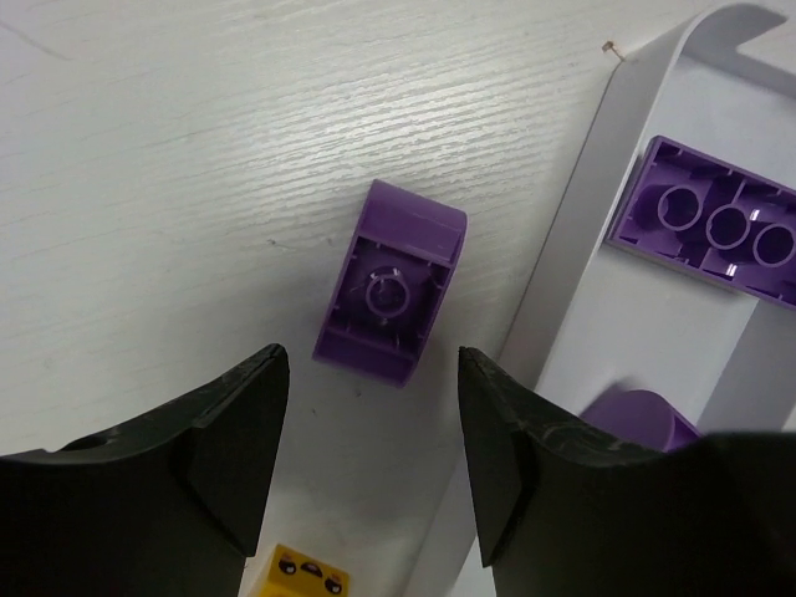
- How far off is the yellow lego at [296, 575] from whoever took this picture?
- 18.0 cm
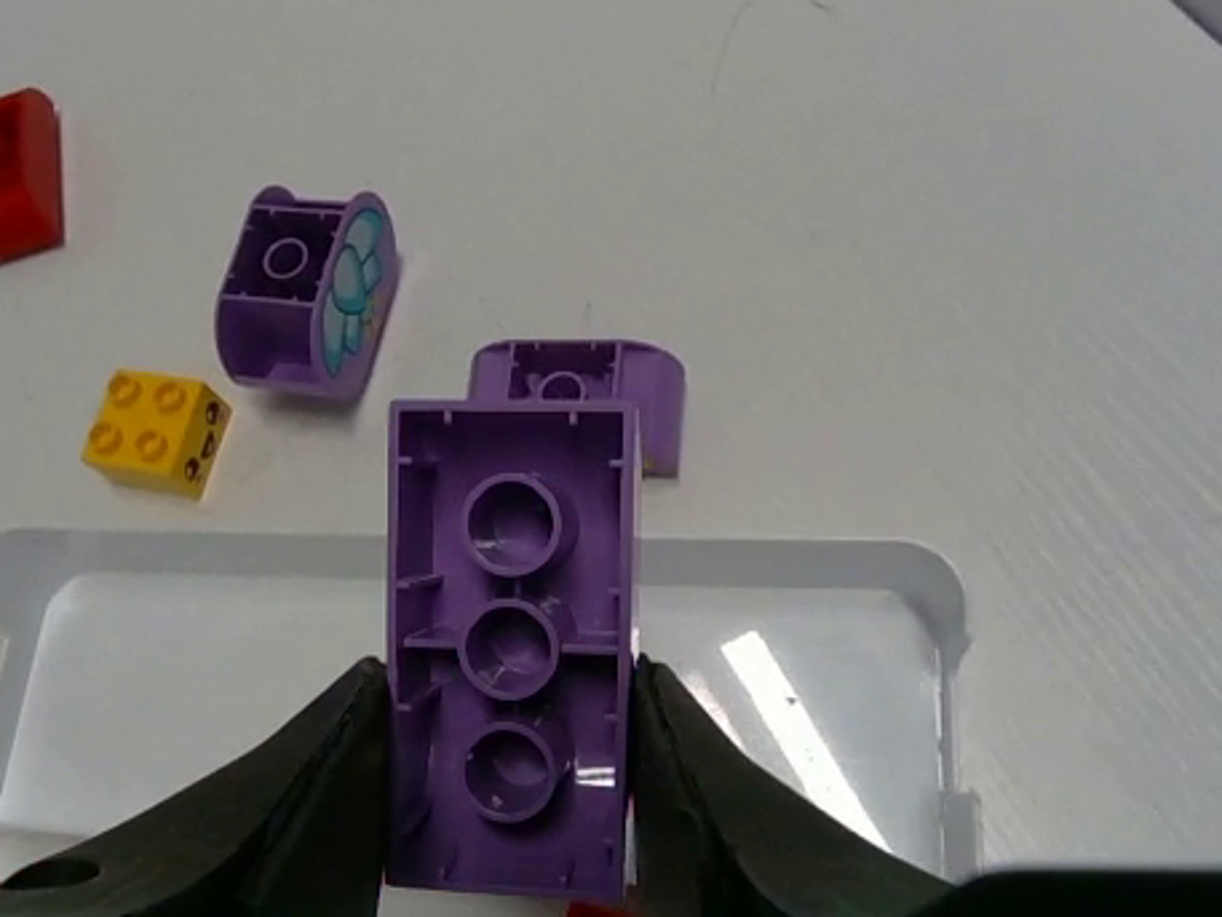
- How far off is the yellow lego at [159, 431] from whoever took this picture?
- 30.7 cm
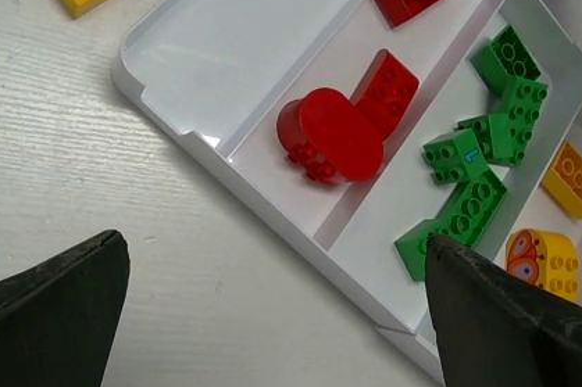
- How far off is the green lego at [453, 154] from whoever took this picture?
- 36.7 cm
